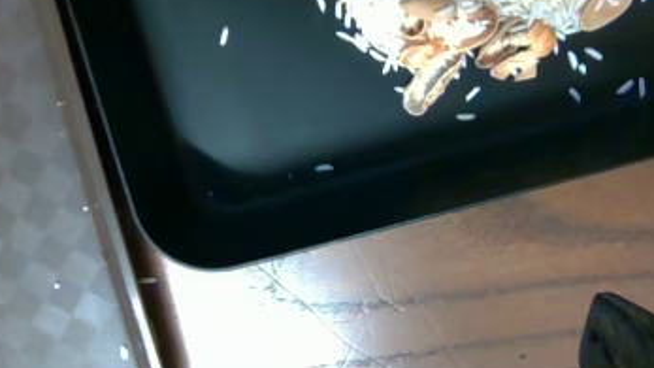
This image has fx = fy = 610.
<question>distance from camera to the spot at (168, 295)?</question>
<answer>Around 24.1 cm</answer>
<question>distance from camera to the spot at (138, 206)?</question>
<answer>Around 19.5 cm</answer>
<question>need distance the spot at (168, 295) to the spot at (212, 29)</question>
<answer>Around 10.5 cm</answer>
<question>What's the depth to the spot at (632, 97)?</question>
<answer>Around 22.8 cm</answer>
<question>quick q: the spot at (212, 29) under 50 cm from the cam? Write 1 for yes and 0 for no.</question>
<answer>1</answer>
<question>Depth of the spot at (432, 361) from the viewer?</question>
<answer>Around 25.1 cm</answer>
